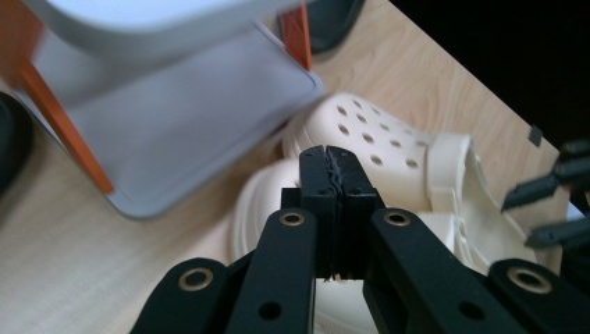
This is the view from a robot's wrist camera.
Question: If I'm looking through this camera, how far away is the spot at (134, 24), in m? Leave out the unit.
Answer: 0.086

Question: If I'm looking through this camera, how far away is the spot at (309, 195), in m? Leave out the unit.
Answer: 0.077

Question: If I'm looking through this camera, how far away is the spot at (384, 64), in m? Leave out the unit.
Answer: 0.426

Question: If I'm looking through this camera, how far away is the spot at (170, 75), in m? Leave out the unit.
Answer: 0.277

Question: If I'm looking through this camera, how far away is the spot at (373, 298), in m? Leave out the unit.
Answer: 0.075

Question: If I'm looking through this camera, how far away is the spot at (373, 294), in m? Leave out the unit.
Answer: 0.076

